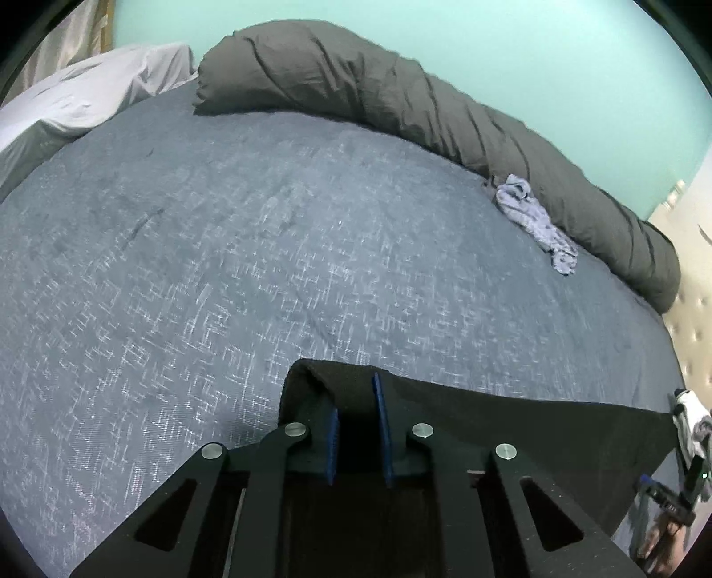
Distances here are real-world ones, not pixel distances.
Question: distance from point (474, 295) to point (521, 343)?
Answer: ~82 millimeters

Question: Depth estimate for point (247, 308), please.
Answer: Approximately 205 millimeters.

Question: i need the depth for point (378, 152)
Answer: Approximately 449 millimeters.

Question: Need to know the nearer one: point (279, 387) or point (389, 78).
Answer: It's point (279, 387).

